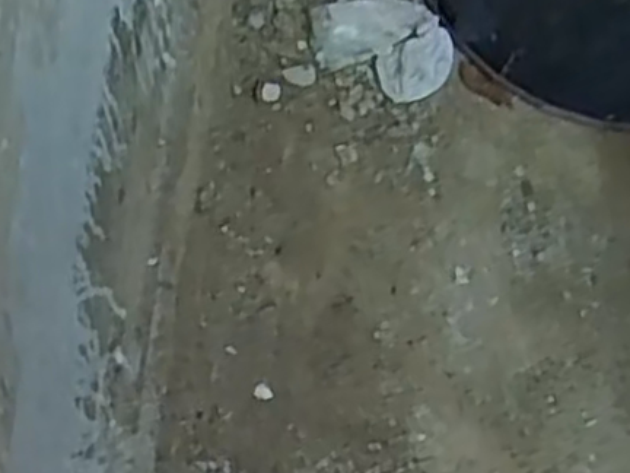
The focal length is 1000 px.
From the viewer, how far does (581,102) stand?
1.224m

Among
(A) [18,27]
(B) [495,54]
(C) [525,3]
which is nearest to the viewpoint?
(A) [18,27]

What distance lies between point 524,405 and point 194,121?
0.494 meters

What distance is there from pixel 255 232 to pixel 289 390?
0.623 feet

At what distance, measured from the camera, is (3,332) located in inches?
23.42

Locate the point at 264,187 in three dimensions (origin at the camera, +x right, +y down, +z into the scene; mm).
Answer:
(-61, -58, 1203)

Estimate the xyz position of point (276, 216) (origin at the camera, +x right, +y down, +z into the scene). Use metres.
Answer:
(-0.046, -0.023, 1.195)

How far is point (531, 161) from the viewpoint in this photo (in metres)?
1.227

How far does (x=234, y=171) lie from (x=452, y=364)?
342 mm

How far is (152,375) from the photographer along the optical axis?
103.2cm

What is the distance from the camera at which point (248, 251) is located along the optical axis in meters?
1.175

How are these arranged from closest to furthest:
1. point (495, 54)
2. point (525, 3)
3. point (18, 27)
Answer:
point (18, 27), point (525, 3), point (495, 54)

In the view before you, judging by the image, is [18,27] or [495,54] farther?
[495,54]

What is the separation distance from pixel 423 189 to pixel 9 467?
70.7cm

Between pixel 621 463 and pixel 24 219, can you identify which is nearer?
pixel 24 219

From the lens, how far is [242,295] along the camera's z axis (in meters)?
1.159

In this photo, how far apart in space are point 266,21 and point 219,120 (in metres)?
0.145

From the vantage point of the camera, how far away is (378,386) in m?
1.149

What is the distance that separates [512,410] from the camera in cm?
114.3

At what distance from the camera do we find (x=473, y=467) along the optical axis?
1.134 meters

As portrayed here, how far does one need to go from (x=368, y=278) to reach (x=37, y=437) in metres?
0.561

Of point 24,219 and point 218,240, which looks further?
point 218,240

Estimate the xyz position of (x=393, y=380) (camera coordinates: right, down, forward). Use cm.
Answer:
(9.0, 16.5, 115.2)
